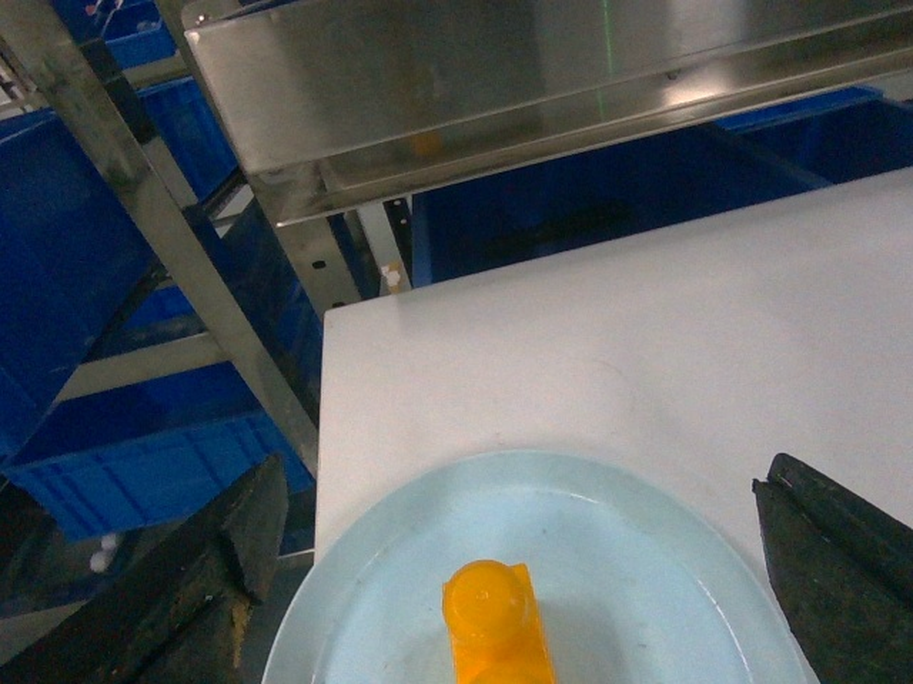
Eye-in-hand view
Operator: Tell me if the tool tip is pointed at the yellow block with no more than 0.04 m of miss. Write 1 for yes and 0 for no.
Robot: 0
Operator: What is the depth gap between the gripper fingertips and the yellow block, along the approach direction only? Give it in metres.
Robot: 0.028 m
